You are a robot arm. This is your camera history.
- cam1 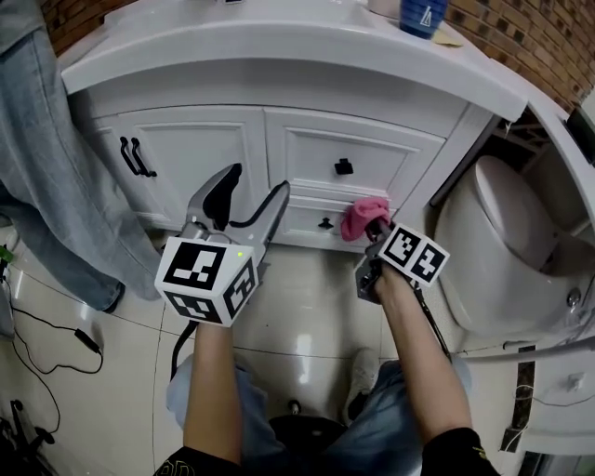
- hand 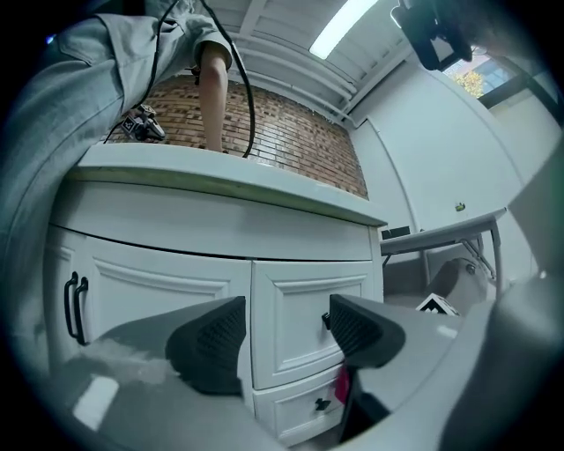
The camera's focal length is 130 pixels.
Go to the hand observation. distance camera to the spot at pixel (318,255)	0.24 metres
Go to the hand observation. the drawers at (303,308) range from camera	0.20 metres
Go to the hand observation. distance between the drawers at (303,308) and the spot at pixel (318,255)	0.10 metres
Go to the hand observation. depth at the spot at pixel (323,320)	0.20 metres
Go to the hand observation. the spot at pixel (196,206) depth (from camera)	0.17 metres
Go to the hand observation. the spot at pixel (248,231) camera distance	0.20 metres
